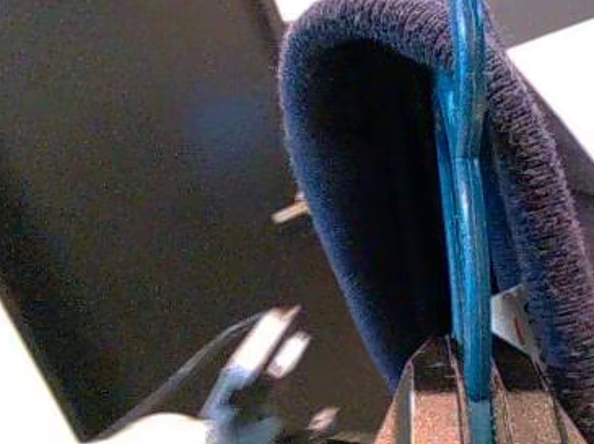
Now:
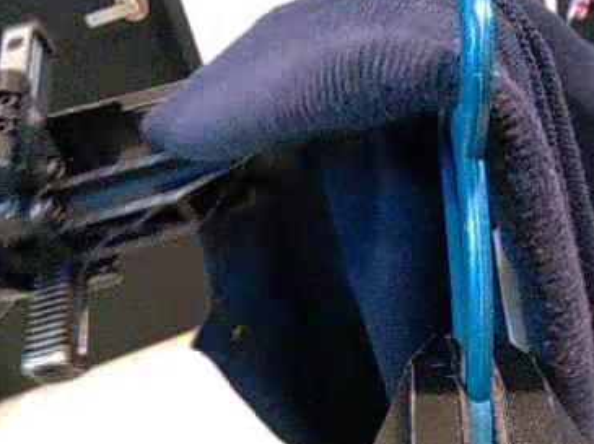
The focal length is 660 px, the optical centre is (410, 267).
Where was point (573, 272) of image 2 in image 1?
moved
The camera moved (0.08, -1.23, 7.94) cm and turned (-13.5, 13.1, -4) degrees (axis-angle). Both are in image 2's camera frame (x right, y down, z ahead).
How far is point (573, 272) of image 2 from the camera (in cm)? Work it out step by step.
Match in image 1: it moved, so can't triangulate
Depth by eye ≈ 10.2 cm
